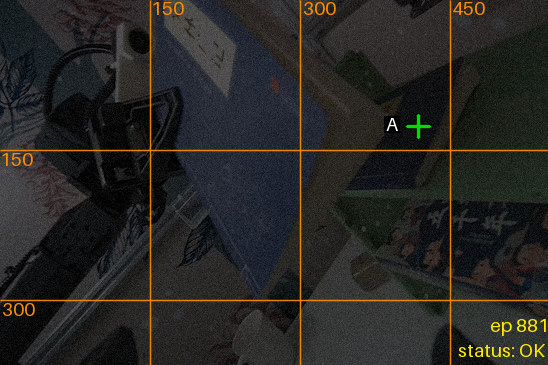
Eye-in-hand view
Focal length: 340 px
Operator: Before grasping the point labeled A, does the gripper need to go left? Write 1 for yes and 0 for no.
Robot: 0
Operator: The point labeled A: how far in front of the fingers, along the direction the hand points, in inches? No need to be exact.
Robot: about 9 inches
